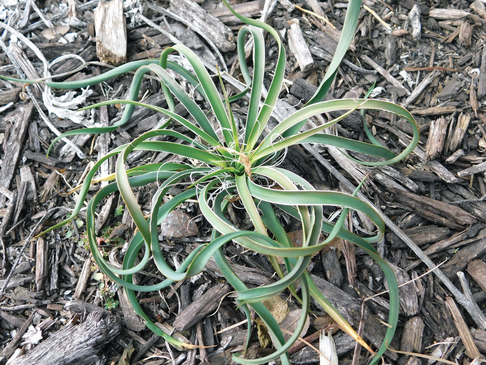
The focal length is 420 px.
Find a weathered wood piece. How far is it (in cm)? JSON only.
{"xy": [352, 312], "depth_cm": 31.8}
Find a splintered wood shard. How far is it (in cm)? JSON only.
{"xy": [299, 46], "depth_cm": 39.8}
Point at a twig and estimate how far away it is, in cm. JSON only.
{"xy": [316, 16], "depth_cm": 41.1}
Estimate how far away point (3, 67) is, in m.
0.407
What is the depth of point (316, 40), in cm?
40.5
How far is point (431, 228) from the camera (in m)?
0.342
